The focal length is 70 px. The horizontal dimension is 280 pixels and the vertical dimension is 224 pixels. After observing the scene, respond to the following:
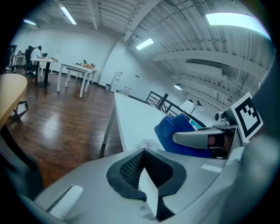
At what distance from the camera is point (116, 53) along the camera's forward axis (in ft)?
7.740

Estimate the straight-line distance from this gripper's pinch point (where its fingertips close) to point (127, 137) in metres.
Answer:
0.109

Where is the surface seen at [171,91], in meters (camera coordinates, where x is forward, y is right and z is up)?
(4.784, 2.334, 1.629)

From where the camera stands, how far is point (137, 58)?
2918 millimetres

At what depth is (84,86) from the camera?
6.456ft

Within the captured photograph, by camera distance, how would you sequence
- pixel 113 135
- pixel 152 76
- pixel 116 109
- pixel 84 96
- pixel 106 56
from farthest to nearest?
pixel 152 76 → pixel 106 56 → pixel 84 96 → pixel 113 135 → pixel 116 109

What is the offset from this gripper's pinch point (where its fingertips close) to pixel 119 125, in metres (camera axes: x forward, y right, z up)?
(0.130, -0.089, 0.004)

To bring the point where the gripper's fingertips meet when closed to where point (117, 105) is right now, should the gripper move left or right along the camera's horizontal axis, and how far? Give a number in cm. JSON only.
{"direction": "left", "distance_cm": 14.8}

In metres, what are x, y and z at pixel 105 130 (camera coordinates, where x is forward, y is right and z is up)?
(1.030, -0.623, -0.306)

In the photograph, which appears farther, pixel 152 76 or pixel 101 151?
pixel 152 76

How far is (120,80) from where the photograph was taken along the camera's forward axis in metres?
3.219

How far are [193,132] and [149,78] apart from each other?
4.209 metres

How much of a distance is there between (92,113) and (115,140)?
753 millimetres

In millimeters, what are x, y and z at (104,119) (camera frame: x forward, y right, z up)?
(1244, -761, -141)

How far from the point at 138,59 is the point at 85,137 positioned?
3957mm

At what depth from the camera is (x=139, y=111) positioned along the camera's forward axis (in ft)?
1.542

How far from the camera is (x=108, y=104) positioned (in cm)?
187.1

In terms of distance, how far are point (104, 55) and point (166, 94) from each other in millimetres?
3757

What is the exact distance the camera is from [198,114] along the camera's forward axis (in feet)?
12.954

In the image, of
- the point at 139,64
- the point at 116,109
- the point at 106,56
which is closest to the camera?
the point at 116,109

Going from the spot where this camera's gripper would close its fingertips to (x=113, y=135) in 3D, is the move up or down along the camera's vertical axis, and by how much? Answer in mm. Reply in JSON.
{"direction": "down", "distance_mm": 341}

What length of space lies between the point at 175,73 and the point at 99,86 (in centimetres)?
453.1

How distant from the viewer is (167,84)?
4.314 meters

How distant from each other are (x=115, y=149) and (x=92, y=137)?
1.264ft

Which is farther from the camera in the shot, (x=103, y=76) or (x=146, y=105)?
(x=103, y=76)

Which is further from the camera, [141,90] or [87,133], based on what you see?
[141,90]

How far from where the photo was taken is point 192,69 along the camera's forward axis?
1.878 meters
